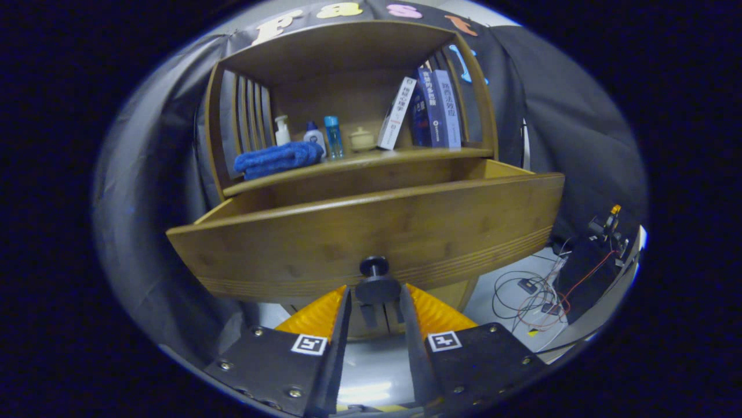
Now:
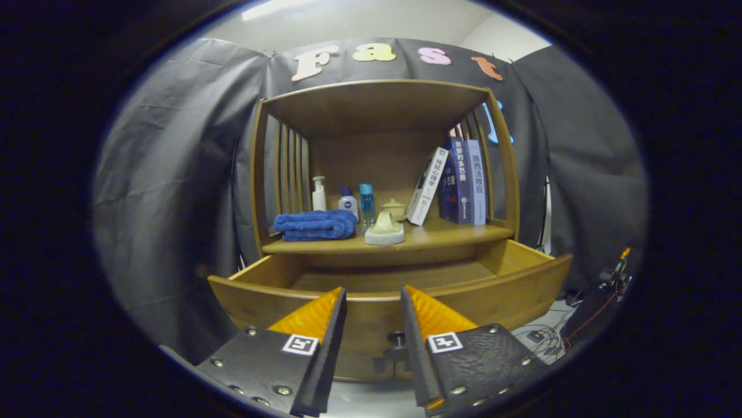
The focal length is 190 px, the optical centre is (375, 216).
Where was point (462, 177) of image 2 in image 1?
[432, 102]
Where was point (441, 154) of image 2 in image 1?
[408, 83]
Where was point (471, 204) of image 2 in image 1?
[444, 127]
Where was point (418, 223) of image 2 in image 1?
[389, 147]
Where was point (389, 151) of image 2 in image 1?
[354, 87]
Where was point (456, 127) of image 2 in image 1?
[424, 63]
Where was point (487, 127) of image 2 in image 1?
[459, 67]
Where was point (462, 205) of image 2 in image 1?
[435, 128]
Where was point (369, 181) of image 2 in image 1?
[334, 114]
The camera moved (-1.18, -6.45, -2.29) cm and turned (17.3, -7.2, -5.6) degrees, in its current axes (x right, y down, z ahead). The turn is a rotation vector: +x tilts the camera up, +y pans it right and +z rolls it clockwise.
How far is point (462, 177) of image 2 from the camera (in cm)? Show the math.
Match in image 1: (432, 102)
Lens distortion: too large to triangulate
Depth by eye ~ 45.0 cm
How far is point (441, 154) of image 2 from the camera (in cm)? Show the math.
Match in image 1: (408, 83)
Lens distortion: too large to triangulate
Depth by eye ~ 48.1 cm
